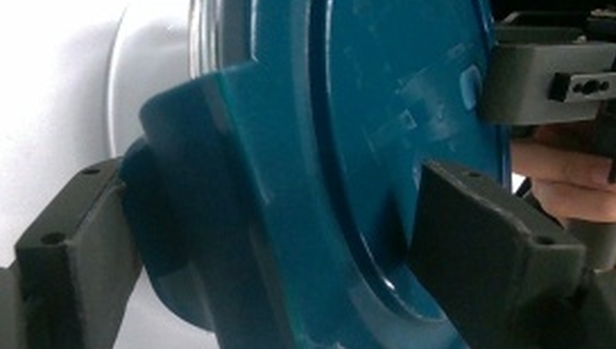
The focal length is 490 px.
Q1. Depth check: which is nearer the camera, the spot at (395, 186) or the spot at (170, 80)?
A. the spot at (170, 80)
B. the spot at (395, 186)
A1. B. the spot at (395, 186)

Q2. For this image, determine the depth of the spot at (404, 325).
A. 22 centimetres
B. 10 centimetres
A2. B. 10 centimetres

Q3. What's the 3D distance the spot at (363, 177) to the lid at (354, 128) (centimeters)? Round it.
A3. 1 centimetre

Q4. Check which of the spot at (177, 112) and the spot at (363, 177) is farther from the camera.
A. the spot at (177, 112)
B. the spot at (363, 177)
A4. B. the spot at (363, 177)

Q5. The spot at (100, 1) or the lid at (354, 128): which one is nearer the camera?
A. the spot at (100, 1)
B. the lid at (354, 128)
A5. B. the lid at (354, 128)

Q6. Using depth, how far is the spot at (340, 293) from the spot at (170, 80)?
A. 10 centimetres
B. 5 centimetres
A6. A. 10 centimetres

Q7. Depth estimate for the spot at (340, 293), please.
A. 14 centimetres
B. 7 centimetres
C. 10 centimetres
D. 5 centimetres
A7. C. 10 centimetres

